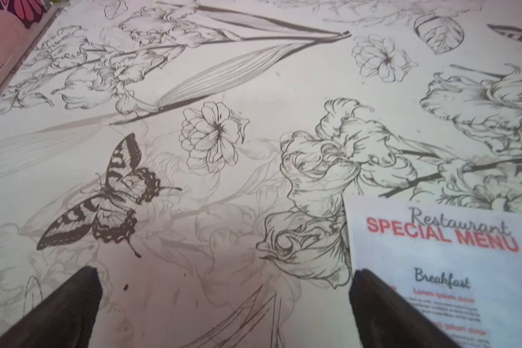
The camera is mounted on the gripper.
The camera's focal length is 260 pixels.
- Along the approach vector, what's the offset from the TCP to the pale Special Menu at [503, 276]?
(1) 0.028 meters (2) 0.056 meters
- 1
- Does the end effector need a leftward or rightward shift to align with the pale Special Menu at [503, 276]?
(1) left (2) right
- 2
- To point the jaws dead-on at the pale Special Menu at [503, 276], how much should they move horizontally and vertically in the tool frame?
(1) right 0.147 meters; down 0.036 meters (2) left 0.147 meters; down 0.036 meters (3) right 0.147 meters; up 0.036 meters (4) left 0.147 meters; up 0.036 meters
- 1
